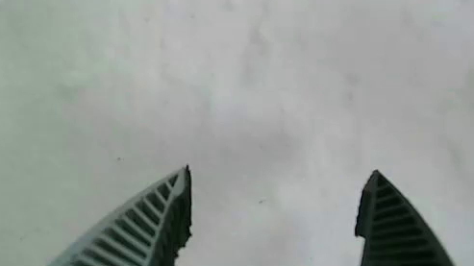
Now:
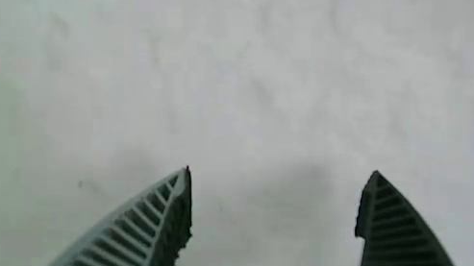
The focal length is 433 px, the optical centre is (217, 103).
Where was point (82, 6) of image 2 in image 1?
[277, 25]
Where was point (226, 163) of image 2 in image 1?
hidden
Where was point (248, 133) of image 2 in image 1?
[429, 185]
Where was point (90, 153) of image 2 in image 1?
[268, 171]
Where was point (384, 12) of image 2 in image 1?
out of view
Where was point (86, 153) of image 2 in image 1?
[264, 170]
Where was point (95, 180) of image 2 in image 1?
[270, 197]
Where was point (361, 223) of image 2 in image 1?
on the gripper
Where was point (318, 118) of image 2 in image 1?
out of view
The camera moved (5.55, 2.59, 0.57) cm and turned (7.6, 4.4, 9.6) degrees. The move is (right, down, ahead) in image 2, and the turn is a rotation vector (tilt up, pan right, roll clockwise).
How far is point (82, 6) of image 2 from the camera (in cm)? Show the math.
Match in image 1: (277, 25)
Lens distortion: small
Corrected for the turn = (277, 25) rotated by (-7.6, -4.4, -9.6) degrees = (234, 77)
Disparity in x = 234 - 82 = 152 px
Pixels from centre = 234 - 217 = 17 px
Depth = (focal length × move right - pixels from centre × move ahead) / disparity = (433 × 5.55 - 17 × 0.57) / 152 = (2403.15 - 9.69) / 152 = 2393.46 / 152 = 15.7 cm
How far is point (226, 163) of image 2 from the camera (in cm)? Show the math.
Match in image 1: hidden, so can't triangulate
Estimated depth ≈ 14.2 cm
